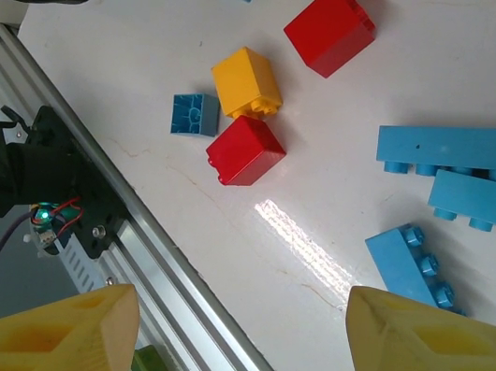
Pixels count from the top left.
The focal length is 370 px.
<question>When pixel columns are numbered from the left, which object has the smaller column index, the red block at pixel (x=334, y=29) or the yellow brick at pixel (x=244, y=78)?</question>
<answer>The yellow brick</answer>
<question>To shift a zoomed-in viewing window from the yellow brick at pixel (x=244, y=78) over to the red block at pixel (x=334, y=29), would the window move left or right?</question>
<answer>Right</answer>
